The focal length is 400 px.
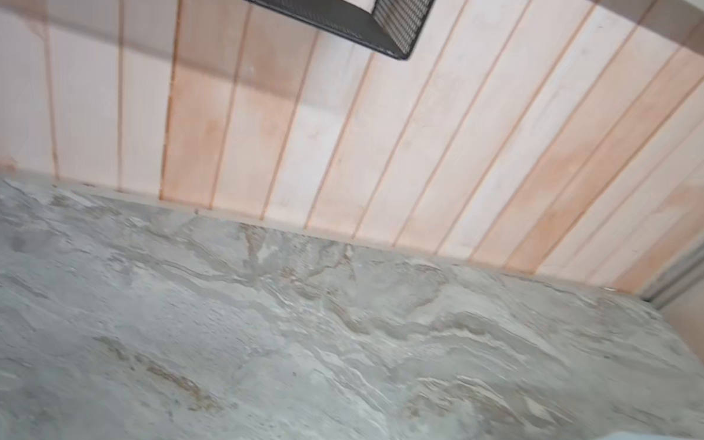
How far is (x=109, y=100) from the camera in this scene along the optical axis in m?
0.415

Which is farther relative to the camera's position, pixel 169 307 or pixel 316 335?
pixel 316 335

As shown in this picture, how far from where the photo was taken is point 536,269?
74.1 centimetres

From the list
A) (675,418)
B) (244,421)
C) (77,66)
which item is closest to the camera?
(244,421)

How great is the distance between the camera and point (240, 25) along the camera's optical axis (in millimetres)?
412

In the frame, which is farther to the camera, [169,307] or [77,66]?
[77,66]

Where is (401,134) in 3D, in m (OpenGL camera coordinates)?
(0.059, 0.100, -0.530)

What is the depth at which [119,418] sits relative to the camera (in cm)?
27.4

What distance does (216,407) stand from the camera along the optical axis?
31.4cm

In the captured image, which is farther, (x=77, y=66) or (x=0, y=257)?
(x=77, y=66)

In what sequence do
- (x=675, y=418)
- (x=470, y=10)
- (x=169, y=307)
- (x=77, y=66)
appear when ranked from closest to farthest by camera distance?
(x=169, y=307)
(x=77, y=66)
(x=470, y=10)
(x=675, y=418)

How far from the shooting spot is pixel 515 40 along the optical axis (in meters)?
0.498

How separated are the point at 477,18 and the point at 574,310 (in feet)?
1.464

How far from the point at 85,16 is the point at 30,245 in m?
0.215

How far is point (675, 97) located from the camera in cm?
59.3

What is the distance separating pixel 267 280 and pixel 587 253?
0.585 m

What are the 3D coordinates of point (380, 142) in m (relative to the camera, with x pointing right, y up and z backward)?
(0.033, 0.091, -0.530)

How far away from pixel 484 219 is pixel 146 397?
1.723 ft

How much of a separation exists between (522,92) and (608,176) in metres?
0.221

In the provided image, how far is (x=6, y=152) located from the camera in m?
0.416

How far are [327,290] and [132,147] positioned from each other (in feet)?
0.928

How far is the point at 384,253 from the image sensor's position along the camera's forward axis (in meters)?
0.569

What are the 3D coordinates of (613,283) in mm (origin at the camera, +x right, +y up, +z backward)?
(486, -118, -813)
